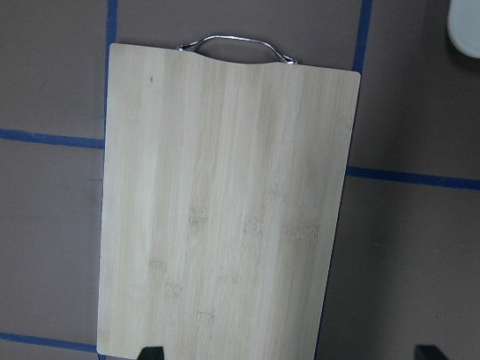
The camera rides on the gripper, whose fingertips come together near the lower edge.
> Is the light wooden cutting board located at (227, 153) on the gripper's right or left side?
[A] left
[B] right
A
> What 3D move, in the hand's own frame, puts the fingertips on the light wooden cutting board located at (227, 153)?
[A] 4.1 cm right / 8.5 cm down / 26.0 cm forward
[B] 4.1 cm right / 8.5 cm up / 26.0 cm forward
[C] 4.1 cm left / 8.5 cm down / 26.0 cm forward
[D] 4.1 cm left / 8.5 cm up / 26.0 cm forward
D
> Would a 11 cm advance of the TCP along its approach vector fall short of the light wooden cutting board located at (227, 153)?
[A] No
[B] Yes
B
